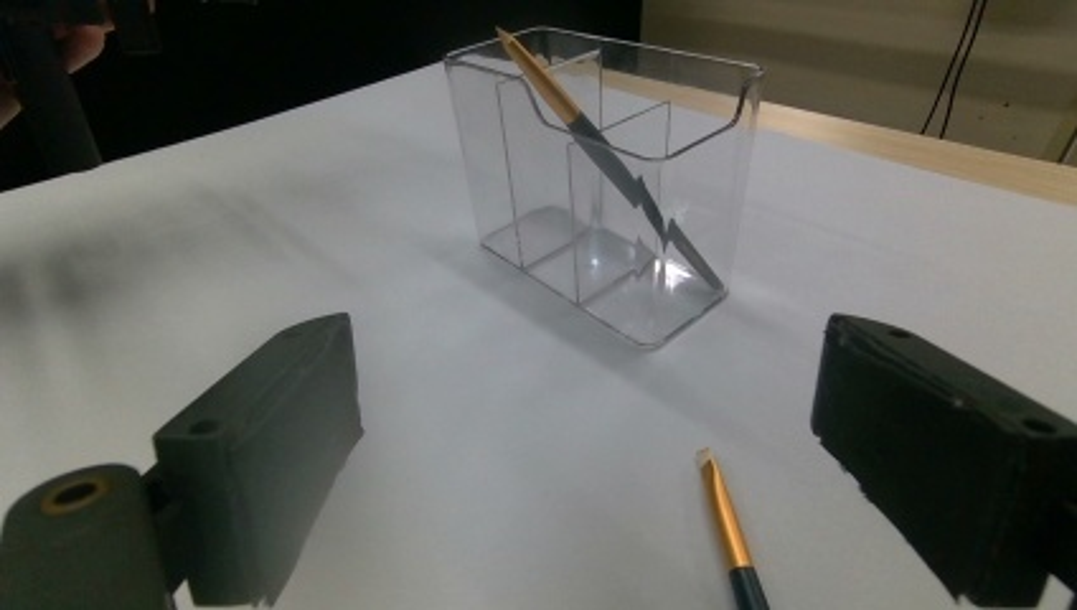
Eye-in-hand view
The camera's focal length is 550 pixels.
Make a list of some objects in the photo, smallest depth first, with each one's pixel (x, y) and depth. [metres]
- black and gold brush: [735, 542], 0.157 m
- clear plastic organizer: [633, 219], 0.197 m

